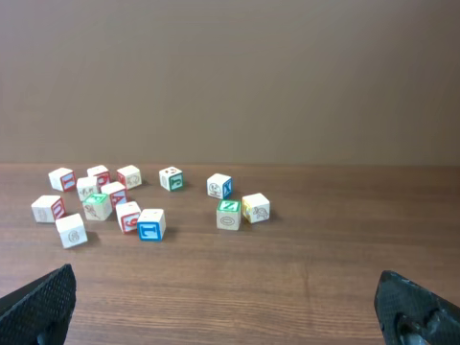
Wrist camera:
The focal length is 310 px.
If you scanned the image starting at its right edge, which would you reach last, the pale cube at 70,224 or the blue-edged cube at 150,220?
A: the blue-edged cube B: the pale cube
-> B
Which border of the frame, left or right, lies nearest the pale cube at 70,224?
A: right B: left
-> B
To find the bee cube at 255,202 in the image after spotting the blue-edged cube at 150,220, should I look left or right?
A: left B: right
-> B
